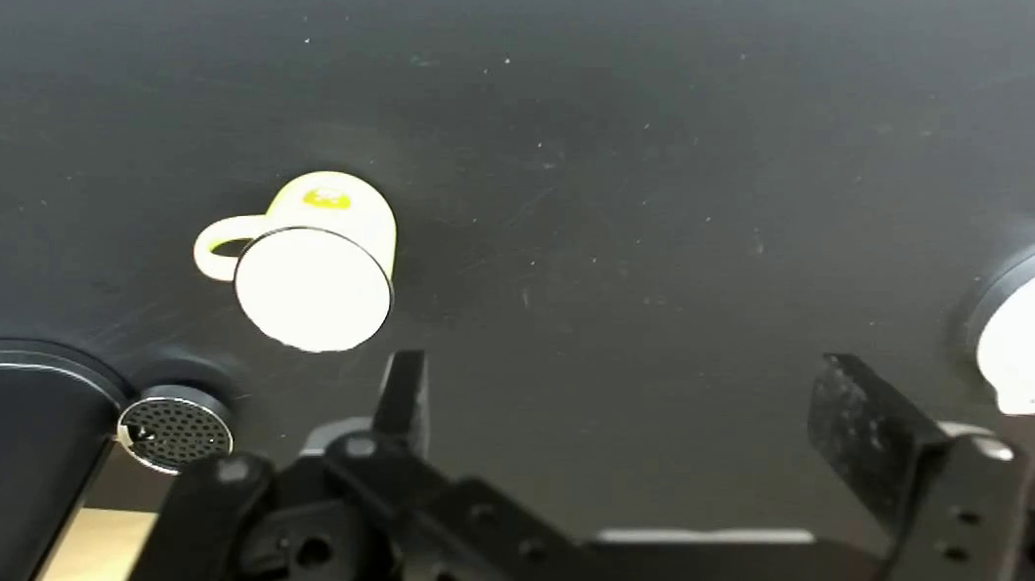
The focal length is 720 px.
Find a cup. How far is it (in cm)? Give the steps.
Position in the image: (311, 268)
Opposite edges: (241, 308), (395, 224)
Size in the image = √((395 - 241)² + (308 - 224)²) = 175 px
True size ≈ 11.2 cm
Distance = focal length · true size / size in the image = 720 · 11.2 / 175 = 46.1 cm
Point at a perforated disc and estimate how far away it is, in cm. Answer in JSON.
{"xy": [171, 427], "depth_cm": 58.5}
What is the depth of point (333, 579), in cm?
11.4
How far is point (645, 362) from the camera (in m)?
0.59
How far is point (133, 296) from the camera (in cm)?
54.4
